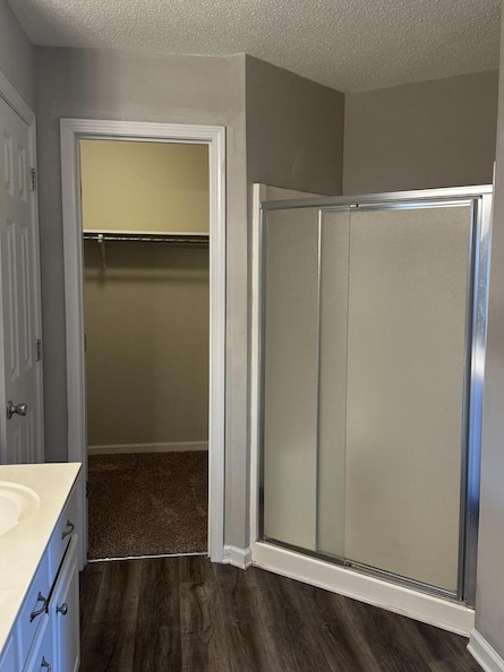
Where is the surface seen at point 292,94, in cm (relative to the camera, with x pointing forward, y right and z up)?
(315, 21, 123)

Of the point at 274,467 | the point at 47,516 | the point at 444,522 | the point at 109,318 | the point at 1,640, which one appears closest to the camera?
the point at 1,640

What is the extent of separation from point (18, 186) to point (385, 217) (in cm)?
149

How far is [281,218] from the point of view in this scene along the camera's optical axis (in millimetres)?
2918

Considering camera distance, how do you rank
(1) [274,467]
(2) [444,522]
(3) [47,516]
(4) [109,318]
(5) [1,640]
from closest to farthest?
(5) [1,640] < (3) [47,516] < (2) [444,522] < (1) [274,467] < (4) [109,318]

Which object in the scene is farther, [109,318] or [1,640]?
[109,318]

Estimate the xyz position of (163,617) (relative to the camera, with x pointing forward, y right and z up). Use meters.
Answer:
(2.59, -0.37, -1.17)

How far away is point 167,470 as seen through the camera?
4.43 metres

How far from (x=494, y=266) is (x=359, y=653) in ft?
5.06

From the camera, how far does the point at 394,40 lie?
2.68 metres

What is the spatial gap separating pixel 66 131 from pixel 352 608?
2469mm

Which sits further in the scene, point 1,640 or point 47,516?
point 47,516

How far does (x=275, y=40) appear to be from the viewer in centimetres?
269

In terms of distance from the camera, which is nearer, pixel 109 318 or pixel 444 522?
pixel 444 522

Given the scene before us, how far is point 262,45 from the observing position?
2759mm

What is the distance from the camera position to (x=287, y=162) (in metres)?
3.16

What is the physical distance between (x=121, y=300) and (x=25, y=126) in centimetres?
214

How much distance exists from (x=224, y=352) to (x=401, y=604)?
138cm

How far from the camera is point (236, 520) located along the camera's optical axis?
10.1 feet

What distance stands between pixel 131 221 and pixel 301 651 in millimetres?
3125

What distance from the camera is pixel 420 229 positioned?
2.49 m

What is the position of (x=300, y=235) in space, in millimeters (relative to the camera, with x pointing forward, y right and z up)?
(2867, 227, 464)

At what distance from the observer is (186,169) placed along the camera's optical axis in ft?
14.7
